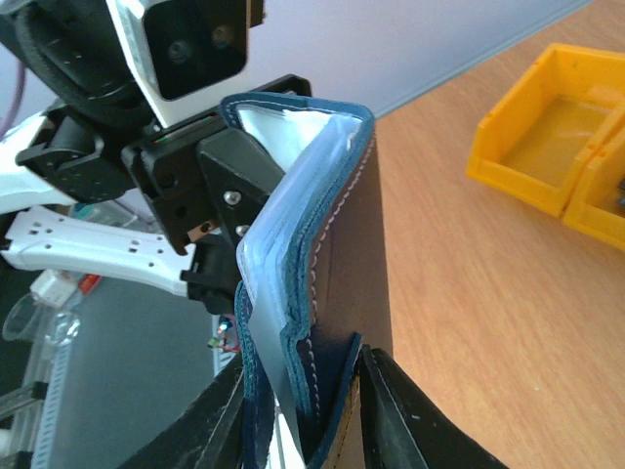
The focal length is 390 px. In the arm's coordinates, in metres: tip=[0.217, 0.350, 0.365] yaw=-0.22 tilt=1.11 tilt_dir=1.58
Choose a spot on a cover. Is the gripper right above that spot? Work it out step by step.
Cover: pixel (347, 215)
Going straight down, the gripper lands at: (474, 463)
Offset right in the picture ≈ 0.022 m (measured in the arm's xy plane; from this camera angle, the point appears left of the landing spot)
Offset up in the picture ≈ 0.020 m
Picture right, in the arm's axes = (cos(yaw), sin(yaw)) = (cos(-0.22), sin(-0.22)) = (0.976, -0.218)
Picture up, in the arm's axes = (-sin(yaw), cos(yaw)) = (0.218, 0.976)
Move = offset right × picture right + offset up × picture up = 0.022 × (0.976, -0.218) + 0.020 × (0.218, 0.976) = (0.026, 0.015) m
New position = tip + move = (0.217, 0.350) + (0.026, 0.015) = (0.243, 0.365) m
Length of the move = √(0.026² + 0.015²) = 0.030 m
Lined up (within 0.02 m)? 0.030 ≥ 0.02, so no
